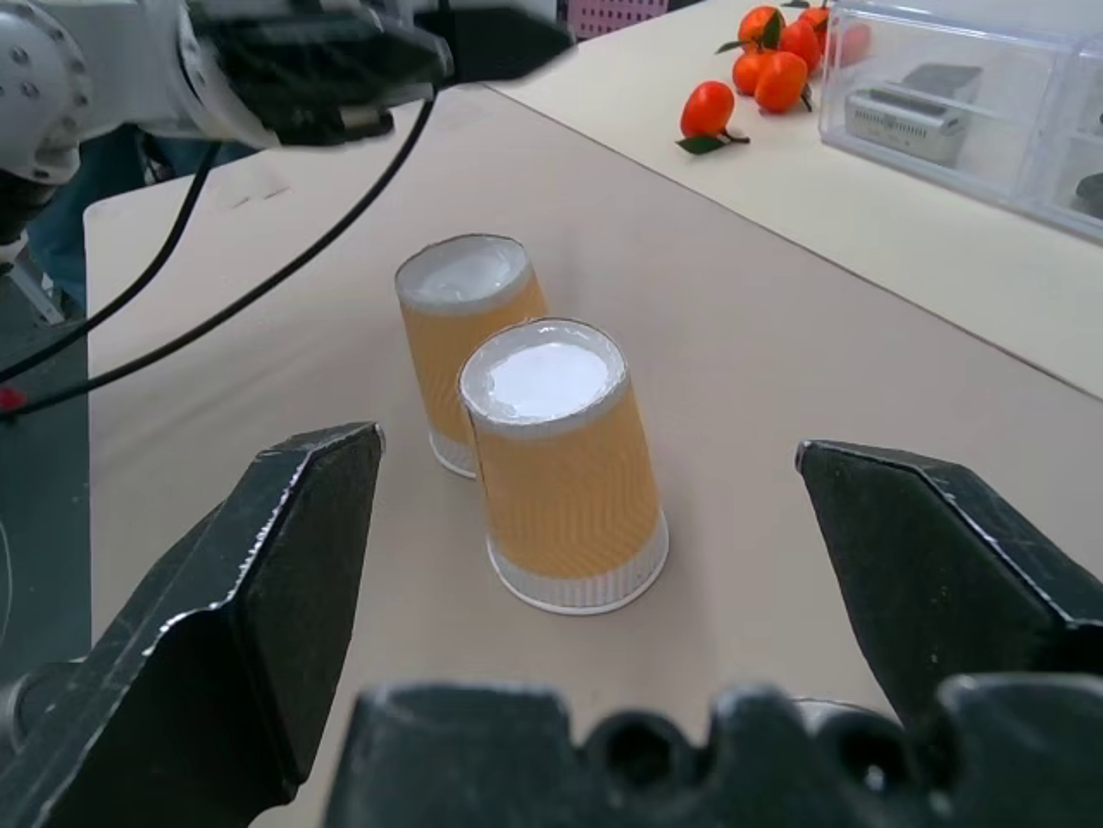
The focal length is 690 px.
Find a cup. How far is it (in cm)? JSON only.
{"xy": [576, 521], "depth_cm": 21.3}
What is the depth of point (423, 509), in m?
0.293
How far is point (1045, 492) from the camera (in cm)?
24.9
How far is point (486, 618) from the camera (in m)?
0.249
